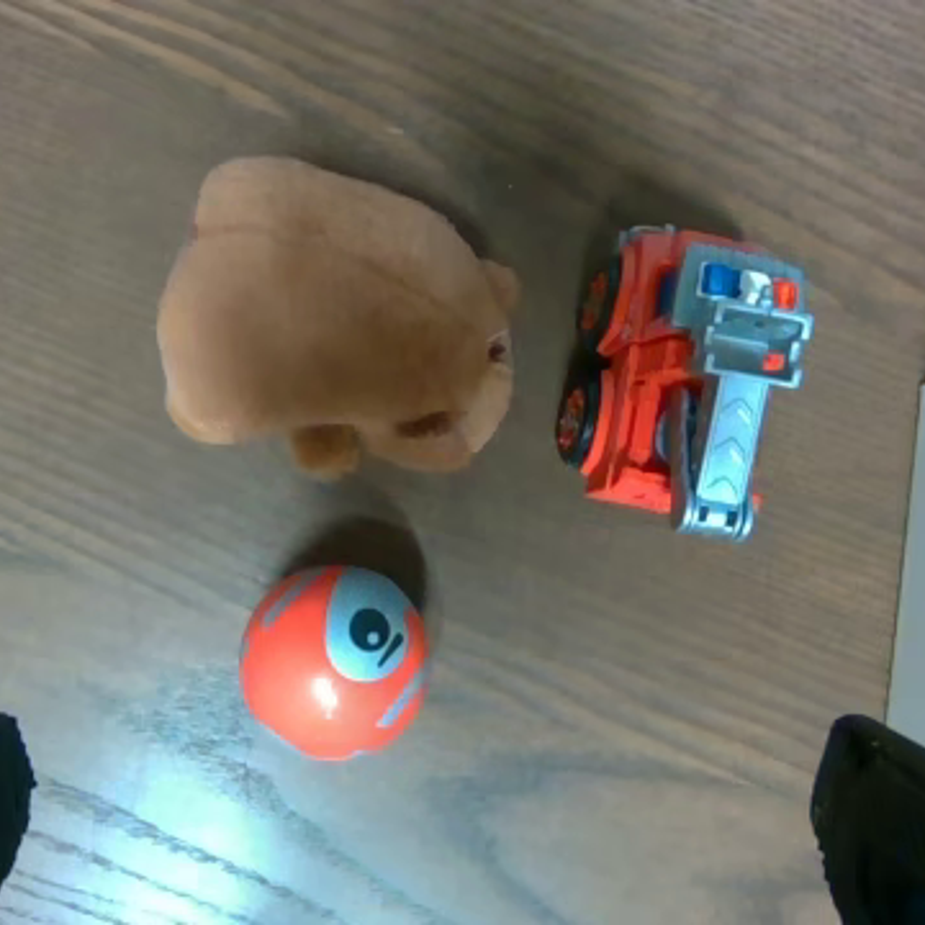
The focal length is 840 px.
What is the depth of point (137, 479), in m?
0.292
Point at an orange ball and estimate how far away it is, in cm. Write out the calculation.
Location: (332, 659)
Endpoints: (332, 569), (332, 759)
Size in pixels = 759 - 569 = 190 px
Actual size ≈ 5.5 cm
Depth = focal length · actual size / size in pixels = 840 · 5.5 / 190 = 24.3 cm
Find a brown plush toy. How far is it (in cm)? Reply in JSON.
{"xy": [337, 307], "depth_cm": 21.4}
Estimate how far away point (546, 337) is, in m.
0.309
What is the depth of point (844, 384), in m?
0.315
